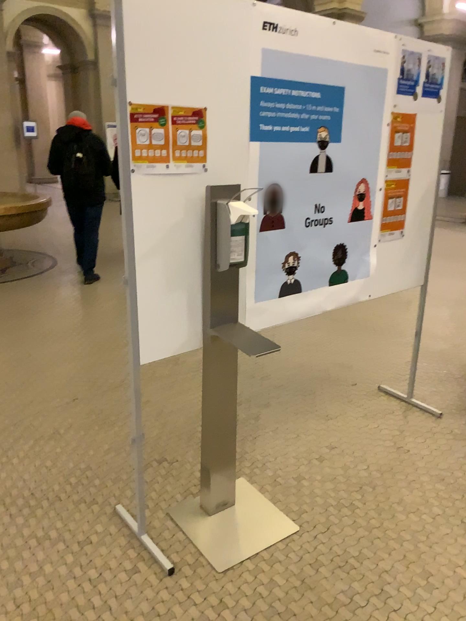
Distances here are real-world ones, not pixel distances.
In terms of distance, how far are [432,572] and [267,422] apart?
1.17 metres

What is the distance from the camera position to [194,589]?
70.1 inches

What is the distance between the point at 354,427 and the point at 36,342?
2.44 metres

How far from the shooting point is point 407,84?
239cm

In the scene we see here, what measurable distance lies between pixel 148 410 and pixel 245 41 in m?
2.00

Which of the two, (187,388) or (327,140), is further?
(187,388)

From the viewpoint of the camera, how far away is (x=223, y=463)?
6.88 ft

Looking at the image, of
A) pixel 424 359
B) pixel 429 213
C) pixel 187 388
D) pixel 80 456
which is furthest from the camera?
pixel 424 359

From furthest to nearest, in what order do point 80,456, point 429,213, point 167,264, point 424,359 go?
1. point 424,359
2. point 429,213
3. point 80,456
4. point 167,264

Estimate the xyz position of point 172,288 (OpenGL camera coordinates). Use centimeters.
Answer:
(-21, 5, -181)

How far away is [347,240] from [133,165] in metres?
1.14

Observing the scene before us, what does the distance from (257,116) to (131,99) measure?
0.51 meters

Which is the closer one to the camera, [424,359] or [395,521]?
[395,521]

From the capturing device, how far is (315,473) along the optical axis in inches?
95.2

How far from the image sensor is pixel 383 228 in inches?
99.5

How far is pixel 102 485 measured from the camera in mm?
2295

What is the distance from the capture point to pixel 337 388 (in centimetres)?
325

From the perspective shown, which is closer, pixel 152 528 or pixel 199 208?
pixel 199 208

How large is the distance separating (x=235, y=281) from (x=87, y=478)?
1170mm

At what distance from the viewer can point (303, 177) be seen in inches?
82.4

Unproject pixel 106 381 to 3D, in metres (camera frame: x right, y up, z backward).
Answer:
(-0.80, -0.50, -3.30)

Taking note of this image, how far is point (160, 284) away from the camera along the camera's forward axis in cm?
177

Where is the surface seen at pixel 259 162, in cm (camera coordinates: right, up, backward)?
(10, 53, -192)
